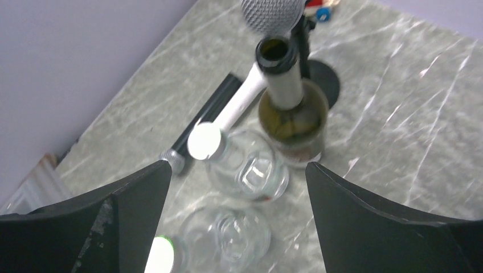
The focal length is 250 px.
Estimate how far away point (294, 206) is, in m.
0.41
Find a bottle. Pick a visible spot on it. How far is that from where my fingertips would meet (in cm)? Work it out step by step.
Where the fingertips would meet: pixel (236, 166), depth ~ 14.9 cm
Bottle: pixel (294, 104), depth ~ 22.3 cm
Forward = object depth - fingertip depth = 22.3 - 14.9 = 7.4 cm
Right of the fingertips ~ 4.9 cm
Down from the fingertips ~ -4.6 cm
Straight-line distance = sqrt(forward**2 + right**2 + down**2) = sqrt(7.4**2 + 4.9**2 + (-4.6)**2) = 10.0 cm
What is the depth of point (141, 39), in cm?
60.0
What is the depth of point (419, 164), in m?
0.38
